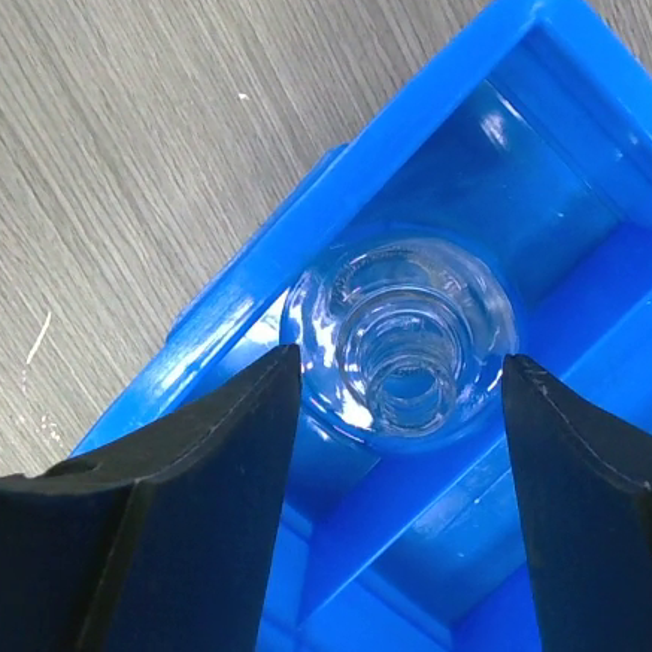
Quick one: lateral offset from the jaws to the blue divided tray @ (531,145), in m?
About 0.048 m to the right, I think.
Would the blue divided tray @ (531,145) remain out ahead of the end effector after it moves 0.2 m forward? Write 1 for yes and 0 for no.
0
